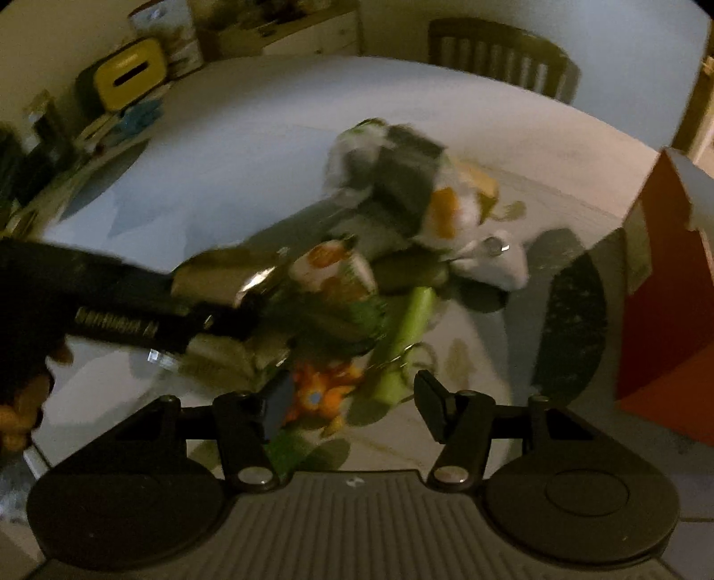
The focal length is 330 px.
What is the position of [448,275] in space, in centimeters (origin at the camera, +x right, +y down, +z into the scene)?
(6.9, -1.8, 24.0)

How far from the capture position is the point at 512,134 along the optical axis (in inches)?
13.83

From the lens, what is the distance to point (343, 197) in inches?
9.03

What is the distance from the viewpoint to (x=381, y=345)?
0.668 ft

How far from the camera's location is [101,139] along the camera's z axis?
17.80 inches

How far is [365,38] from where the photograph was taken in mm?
976

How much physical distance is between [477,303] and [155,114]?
606 mm

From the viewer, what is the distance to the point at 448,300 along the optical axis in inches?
9.03

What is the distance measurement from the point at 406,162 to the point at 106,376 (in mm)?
283

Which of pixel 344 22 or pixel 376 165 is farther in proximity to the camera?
pixel 344 22

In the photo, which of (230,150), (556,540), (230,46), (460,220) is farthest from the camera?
(230,46)

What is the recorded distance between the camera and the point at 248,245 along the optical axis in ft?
0.89

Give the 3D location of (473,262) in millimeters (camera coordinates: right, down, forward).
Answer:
(83, -26, 222)

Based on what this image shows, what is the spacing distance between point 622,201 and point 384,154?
11.92 inches

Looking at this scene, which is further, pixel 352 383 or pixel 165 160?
pixel 165 160

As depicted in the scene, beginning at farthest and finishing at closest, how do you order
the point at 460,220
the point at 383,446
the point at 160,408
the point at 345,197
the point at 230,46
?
the point at 230,46 → the point at 345,197 → the point at 460,220 → the point at 383,446 → the point at 160,408

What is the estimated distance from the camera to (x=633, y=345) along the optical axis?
0.18 metres

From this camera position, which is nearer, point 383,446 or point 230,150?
point 383,446

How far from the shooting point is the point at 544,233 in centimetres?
26.1

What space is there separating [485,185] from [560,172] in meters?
0.15

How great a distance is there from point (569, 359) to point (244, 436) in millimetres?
219

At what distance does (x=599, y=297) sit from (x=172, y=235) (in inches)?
15.36

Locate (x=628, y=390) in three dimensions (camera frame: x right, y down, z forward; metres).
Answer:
(0.184, 0.062, 0.162)
